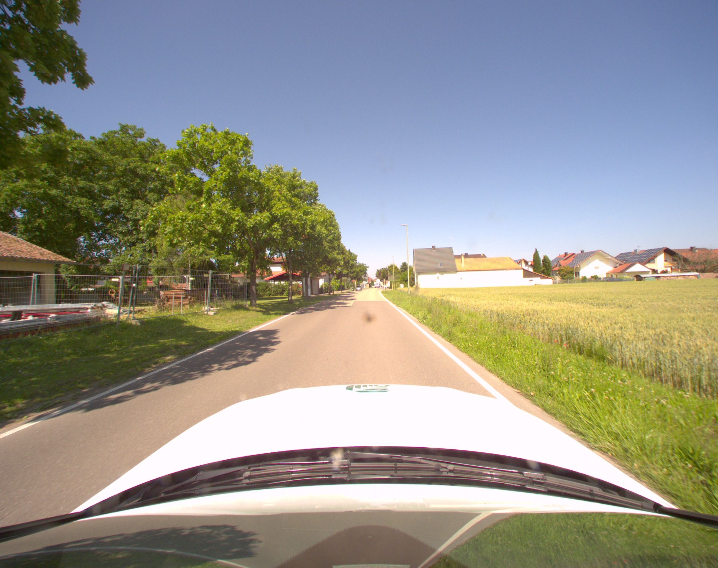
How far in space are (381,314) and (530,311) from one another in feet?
21.8

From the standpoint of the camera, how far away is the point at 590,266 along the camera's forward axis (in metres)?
73.8

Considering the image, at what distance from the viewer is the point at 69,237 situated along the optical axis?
22.4 meters

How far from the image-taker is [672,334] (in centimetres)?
470

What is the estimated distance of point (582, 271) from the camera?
73977mm

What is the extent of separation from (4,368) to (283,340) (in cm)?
506

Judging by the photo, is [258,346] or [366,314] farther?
[366,314]

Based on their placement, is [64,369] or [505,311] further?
[505,311]

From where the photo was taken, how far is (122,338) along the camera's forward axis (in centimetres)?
723

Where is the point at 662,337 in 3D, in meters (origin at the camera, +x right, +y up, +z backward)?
(5.16, -0.95, -4.64)

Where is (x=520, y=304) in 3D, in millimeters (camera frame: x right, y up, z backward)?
(6875, -943, -11826)

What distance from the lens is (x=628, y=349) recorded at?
477 centimetres

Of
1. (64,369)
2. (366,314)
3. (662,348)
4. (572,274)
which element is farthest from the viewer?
(572,274)

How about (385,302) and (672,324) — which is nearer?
(672,324)

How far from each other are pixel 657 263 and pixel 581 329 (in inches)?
4000

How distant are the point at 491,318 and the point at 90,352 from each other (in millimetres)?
11684

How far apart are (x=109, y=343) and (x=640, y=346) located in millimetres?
11360

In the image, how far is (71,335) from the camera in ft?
22.4

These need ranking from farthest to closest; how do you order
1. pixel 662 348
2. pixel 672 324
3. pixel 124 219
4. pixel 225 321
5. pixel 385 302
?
pixel 124 219, pixel 385 302, pixel 225 321, pixel 672 324, pixel 662 348

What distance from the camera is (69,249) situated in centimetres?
2172

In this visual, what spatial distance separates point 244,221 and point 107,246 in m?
21.1

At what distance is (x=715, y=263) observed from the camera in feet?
196

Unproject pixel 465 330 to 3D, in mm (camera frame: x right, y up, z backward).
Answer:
(2407, -1118, -6355)
